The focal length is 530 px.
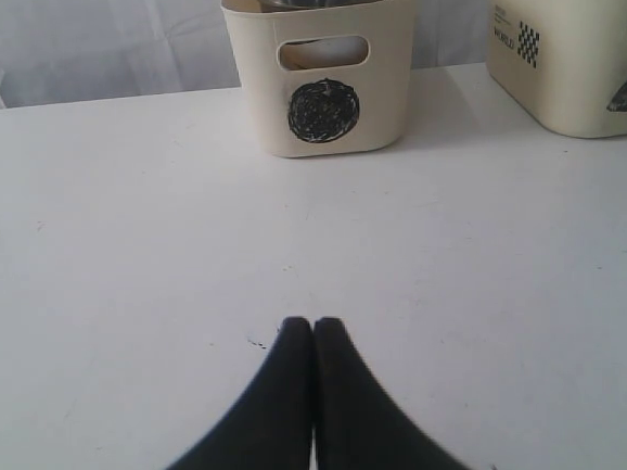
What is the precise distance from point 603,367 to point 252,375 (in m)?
0.196

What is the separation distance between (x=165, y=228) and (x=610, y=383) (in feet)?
1.095

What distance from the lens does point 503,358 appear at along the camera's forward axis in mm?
312

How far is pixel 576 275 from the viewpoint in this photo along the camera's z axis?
1.193ft

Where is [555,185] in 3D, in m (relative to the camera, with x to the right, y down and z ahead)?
(0.204, -0.042, 0.454)

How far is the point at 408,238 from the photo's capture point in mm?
411

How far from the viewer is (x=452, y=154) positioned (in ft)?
1.670

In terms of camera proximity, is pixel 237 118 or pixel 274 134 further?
pixel 237 118

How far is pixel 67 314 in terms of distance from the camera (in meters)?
0.374

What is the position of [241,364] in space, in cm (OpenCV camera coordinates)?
(-4.3, 7.7, 32.4)

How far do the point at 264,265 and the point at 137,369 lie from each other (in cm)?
11.5

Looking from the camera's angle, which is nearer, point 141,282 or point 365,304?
point 365,304

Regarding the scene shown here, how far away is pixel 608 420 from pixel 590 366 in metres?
0.035

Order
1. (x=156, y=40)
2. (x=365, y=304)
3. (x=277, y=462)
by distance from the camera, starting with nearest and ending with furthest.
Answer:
(x=277, y=462) → (x=365, y=304) → (x=156, y=40)

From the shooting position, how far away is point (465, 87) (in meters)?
0.639

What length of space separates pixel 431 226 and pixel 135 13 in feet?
1.732

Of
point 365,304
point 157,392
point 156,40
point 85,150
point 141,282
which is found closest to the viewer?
point 157,392

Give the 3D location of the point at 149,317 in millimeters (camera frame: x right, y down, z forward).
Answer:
(-111, 56, 364)

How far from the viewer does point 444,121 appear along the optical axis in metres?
0.571

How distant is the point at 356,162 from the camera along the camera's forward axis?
0.513 m

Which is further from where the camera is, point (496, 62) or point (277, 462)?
point (496, 62)

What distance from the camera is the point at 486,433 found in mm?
276

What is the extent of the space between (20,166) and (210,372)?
1.271 ft
